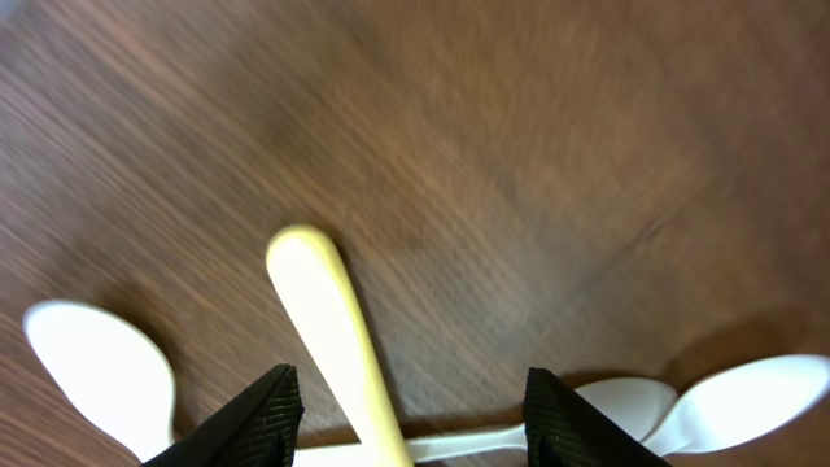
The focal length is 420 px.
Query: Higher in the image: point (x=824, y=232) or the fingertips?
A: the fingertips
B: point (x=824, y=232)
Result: B
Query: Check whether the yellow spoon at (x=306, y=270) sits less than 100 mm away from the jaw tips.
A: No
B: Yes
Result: B
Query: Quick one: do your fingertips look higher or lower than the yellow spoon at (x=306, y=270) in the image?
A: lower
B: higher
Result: A
